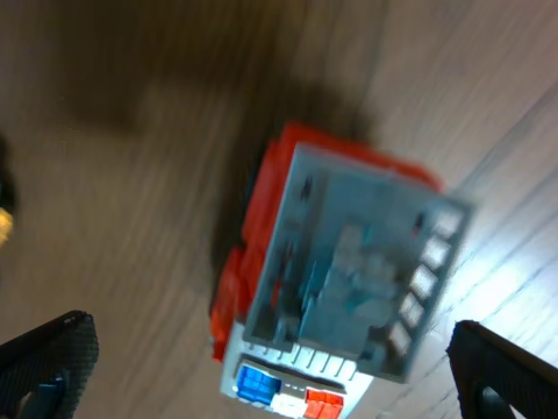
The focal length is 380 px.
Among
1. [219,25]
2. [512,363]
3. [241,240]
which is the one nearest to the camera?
[512,363]

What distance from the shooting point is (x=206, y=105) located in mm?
146

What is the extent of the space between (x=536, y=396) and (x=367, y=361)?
3.0 cm

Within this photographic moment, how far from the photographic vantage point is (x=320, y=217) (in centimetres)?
8.1

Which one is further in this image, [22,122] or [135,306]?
[135,306]

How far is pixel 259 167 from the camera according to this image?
15.2 cm

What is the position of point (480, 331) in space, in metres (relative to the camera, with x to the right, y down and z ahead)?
(0.045, 0.027, 0.086)

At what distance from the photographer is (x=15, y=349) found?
2.87 inches

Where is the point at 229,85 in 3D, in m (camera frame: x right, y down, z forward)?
(-0.019, -0.047, 0.143)

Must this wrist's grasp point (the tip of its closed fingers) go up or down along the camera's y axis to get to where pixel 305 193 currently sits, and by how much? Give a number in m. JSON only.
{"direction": "up", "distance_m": 0.038}

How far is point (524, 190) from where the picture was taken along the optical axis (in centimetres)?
14.8

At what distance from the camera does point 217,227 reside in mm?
161

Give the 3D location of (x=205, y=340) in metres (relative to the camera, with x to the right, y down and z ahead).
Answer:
(-0.035, 0.063, 0.180)

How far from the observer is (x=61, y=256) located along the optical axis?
171mm

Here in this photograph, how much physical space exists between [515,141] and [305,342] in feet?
0.38

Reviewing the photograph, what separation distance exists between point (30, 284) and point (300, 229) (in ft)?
0.52

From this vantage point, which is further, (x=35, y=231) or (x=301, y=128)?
(x=35, y=231)

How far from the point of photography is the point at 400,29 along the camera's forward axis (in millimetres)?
133

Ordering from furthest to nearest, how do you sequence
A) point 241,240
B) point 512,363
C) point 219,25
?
point 241,240
point 219,25
point 512,363

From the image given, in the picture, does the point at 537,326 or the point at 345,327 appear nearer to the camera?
the point at 345,327

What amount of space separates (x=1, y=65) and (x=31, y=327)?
0.406 ft

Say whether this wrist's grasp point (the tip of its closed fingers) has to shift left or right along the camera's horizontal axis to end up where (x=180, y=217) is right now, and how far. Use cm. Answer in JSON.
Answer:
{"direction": "left", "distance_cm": 4.0}

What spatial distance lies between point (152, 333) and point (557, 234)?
18.2cm

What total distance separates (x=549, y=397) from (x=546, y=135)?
0.11 metres

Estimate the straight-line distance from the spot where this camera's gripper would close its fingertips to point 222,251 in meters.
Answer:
0.07

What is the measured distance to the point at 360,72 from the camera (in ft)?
0.45

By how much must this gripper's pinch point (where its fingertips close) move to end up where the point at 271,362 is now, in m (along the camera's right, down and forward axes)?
(0.001, 0.005, 0.002)
